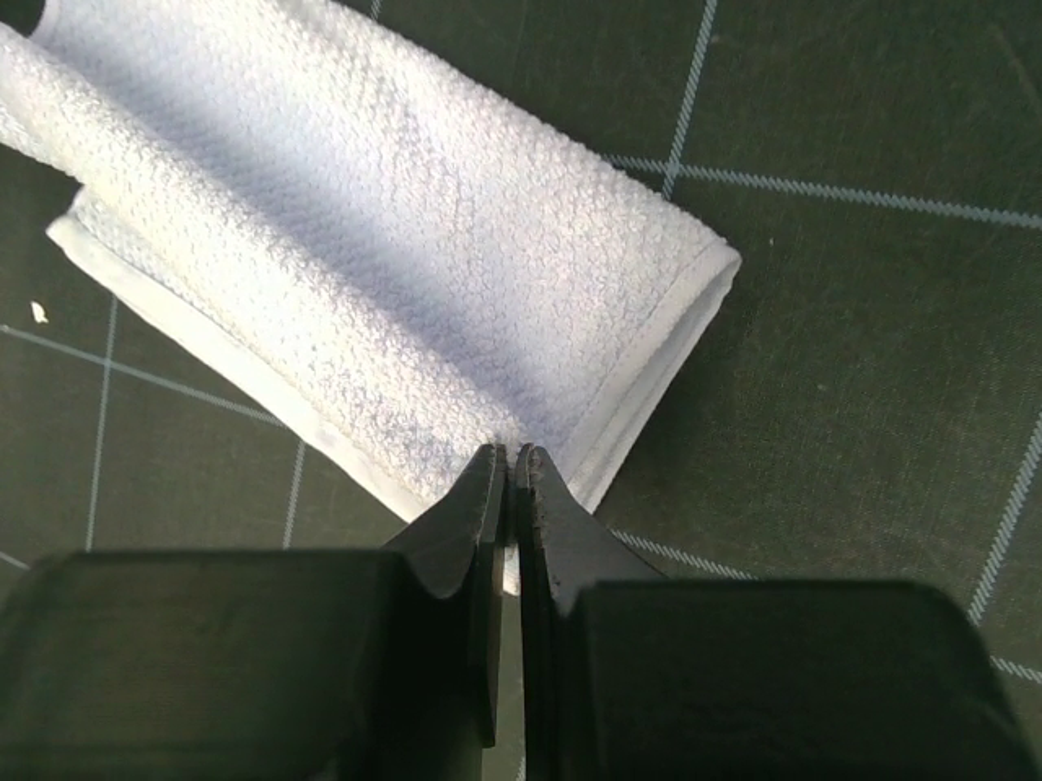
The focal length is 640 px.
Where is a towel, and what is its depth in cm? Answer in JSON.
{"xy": [411, 267], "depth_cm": 18.5}
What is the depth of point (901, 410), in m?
0.165
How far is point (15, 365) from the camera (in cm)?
28.9
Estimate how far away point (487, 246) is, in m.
0.181
